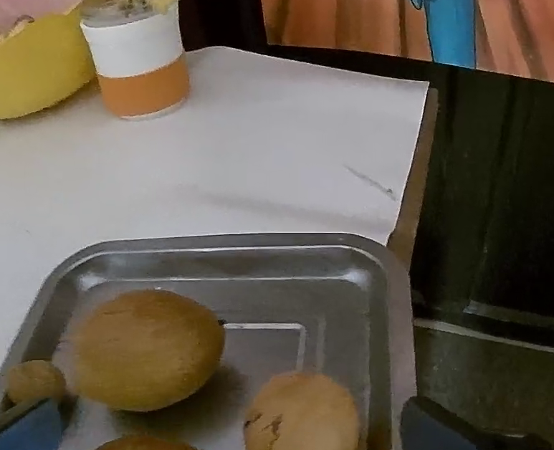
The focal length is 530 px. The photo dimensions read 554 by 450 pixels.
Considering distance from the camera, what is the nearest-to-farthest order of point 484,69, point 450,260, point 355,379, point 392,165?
point 355,379
point 392,165
point 484,69
point 450,260

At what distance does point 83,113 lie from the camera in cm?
47.2

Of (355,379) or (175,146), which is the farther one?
(175,146)

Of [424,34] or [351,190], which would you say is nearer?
[351,190]

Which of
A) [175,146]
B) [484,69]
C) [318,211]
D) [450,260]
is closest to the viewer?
[318,211]

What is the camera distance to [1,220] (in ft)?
1.186

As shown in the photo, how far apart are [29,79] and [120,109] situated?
8.9 centimetres

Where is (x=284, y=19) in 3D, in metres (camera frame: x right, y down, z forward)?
(0.015, -0.295, 0.733)

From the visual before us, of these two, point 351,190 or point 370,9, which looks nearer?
point 351,190

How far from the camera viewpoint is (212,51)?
546mm

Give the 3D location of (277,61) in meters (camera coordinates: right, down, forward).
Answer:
(0.002, -0.162, 0.516)

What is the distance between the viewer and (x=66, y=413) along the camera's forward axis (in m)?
0.236

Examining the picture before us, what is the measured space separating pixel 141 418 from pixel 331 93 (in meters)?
0.325

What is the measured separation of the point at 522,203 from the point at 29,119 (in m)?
0.705

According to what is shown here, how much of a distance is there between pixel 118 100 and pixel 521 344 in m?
0.869

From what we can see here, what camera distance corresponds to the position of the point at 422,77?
72.1cm

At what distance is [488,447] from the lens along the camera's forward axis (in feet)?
0.289

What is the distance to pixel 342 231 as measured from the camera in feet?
1.069

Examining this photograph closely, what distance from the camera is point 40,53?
16.32 inches

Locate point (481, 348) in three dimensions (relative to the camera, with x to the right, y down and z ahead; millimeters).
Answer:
(396, 228, 960)

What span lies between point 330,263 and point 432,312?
77.5 centimetres

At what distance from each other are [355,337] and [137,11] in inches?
11.75

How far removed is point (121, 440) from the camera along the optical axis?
0.576 ft
